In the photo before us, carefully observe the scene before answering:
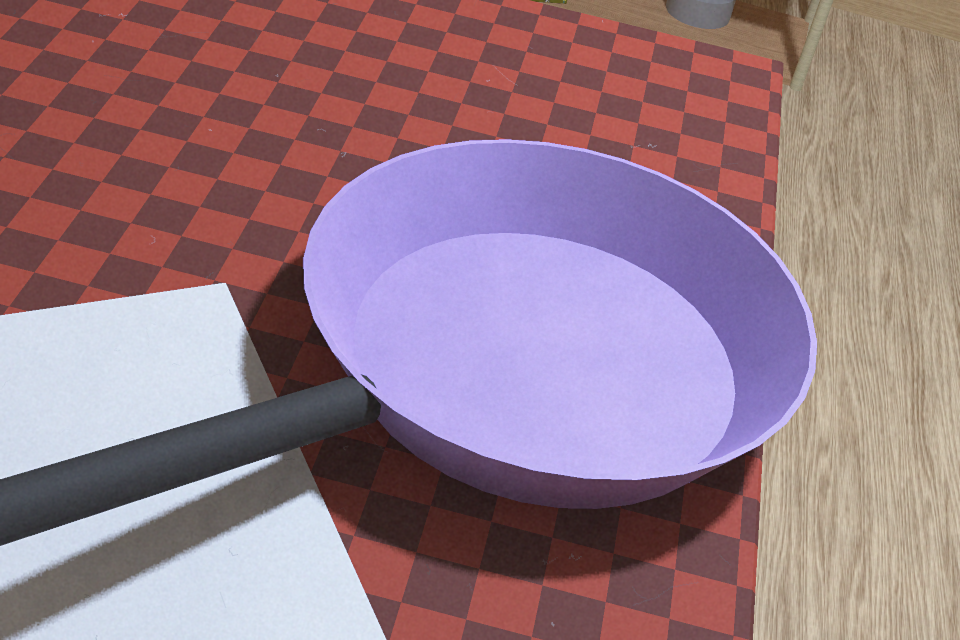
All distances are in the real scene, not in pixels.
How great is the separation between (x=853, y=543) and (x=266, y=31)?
0.972 m

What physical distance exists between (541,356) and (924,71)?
196.6cm

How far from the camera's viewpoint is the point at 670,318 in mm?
706

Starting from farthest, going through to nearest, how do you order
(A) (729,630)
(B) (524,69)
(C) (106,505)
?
(B) (524,69), (A) (729,630), (C) (106,505)

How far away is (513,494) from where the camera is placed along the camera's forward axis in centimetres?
59.3

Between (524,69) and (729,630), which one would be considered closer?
(729,630)

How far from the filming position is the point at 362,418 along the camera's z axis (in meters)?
0.572

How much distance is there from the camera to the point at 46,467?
48.2cm

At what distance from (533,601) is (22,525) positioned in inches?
8.00

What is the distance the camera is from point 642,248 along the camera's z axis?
28.89 inches

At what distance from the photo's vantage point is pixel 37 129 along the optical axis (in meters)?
0.747

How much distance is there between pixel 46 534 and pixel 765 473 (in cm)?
117.6

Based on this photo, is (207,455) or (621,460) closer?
(207,455)

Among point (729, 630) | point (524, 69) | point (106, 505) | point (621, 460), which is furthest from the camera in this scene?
point (524, 69)

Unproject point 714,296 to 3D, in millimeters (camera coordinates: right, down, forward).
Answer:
(119, -12, 709)

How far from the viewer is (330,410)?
0.559 m

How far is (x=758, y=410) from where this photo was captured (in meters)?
0.637

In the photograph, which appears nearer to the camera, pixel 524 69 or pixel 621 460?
pixel 621 460

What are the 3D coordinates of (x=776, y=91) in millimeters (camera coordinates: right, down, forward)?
(194, -149, 910)

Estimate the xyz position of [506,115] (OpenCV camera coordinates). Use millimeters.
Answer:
(16, -122, 835)

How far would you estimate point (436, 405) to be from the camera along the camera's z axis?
0.631 m

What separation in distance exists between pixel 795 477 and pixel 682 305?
0.949m

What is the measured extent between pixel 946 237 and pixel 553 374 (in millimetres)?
1535
